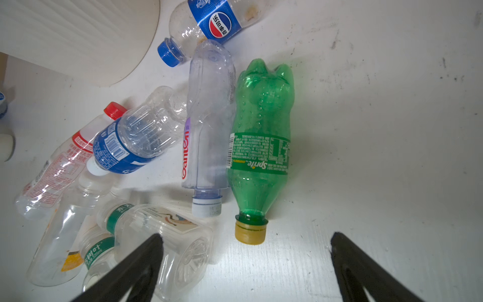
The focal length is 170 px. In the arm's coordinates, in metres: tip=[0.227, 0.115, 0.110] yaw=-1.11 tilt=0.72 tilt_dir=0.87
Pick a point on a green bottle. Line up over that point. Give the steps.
Green bottle: at (257, 164)
Spot straight below the gripper: (275, 212)
Offset right in the picture ≈ -0.004 m
Offset up in the picture ≈ 0.046 m
Picture right, in the arm's axes = (cos(yaw), sin(yaw)) = (cos(-1.11), sin(-1.11)) = (0.445, -0.896)
Picture up, in the arm's axes = (-sin(yaw), cos(yaw)) = (0.896, 0.445)
Move = offset right · picture right + offset up · picture up = -0.004 · (0.445, -0.896) + 0.046 · (0.896, 0.445) = (0.039, 0.024) m
Goal = tip + move = (0.227, 0.115) + (0.039, 0.024) = (0.266, 0.139) m
Length of the move = √(0.039² + 0.024²) = 0.046 m
Lined up before the move (within 0.02 m)? 0.046 ≥ 0.02, so no
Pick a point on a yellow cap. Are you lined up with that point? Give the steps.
Yellow cap: at (249, 234)
Spot straight below the gripper: (275, 212)
Offset right in the picture ≈ -0.017 m
Offset up in the picture ≈ -0.012 m
Picture right, in the arm's axes = (cos(yaw), sin(yaw)) = (cos(-1.11), sin(-1.11)) = (0.445, -0.896)
Picture up, in the arm's axes = (-sin(yaw), cos(yaw)) = (0.896, 0.445)
Move = offset right · picture right + offset up · picture up = -0.017 · (0.445, -0.896) + (-0.012) · (0.896, 0.445) = (-0.018, 0.010) m
Goal = tip + move = (0.227, 0.115) + (-0.018, 0.010) = (0.209, 0.125) m
Length of the move = √((-0.018)² + 0.010²) = 0.021 m
Lined up (within 0.02 m)? 0.021 ≥ 0.02, so no
